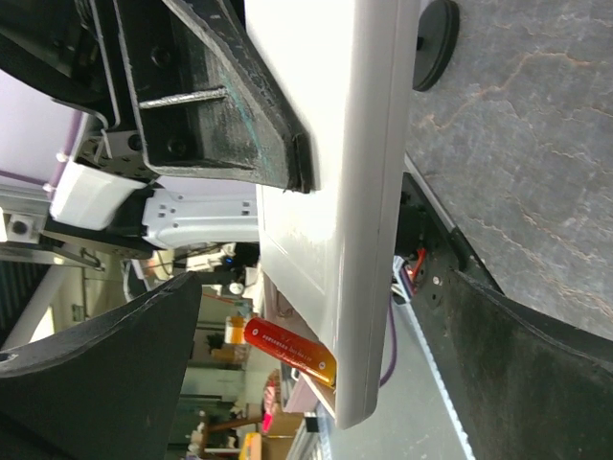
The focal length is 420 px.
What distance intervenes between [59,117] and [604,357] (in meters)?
0.796

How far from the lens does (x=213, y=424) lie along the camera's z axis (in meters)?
4.838

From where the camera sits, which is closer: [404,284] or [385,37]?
[385,37]

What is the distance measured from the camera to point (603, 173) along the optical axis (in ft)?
0.894

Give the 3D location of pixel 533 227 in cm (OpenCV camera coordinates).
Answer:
(18.5, -0.2, 32.8)

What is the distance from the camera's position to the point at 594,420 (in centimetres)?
6.3

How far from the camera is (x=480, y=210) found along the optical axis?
39.7 centimetres

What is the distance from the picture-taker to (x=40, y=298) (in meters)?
4.366

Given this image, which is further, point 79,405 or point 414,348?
point 414,348

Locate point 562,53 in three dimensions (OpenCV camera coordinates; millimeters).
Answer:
(207, -143, 323)

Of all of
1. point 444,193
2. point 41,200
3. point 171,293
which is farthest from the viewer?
point 41,200

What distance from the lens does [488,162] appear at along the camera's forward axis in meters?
0.395

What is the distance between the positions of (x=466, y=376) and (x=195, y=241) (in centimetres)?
40.6

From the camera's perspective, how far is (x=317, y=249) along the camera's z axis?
10.4cm

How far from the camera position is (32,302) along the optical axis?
4.327 meters

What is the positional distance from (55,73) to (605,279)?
0.343 meters

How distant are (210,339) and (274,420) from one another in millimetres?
2909

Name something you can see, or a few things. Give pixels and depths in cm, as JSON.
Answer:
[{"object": "red-orange battery", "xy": [289, 351], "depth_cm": 13.6}]
